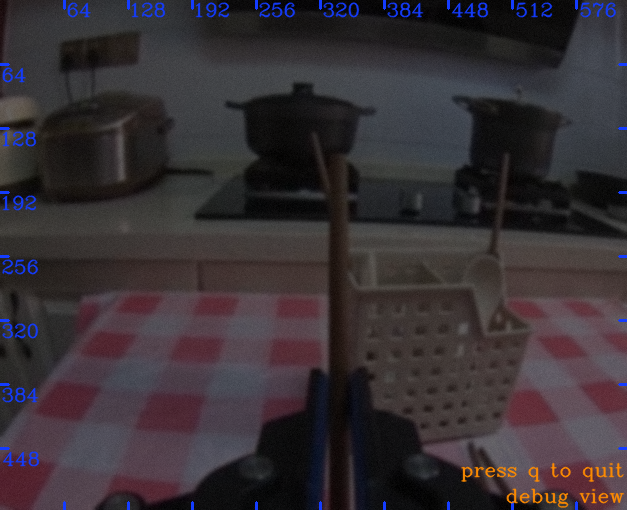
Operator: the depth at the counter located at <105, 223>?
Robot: Approximately 63.9 cm.
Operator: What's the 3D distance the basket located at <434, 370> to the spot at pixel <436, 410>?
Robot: Approximately 3.8 cm.
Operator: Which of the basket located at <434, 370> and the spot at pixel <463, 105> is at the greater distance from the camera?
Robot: The spot at pixel <463, 105>.
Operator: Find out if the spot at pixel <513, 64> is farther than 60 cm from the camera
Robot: Yes.
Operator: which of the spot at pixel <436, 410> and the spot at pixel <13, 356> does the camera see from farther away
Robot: The spot at pixel <13, 356>.
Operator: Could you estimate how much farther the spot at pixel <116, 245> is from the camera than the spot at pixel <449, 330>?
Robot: Approximately 29.2 cm.
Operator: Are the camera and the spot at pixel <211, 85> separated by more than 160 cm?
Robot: No.
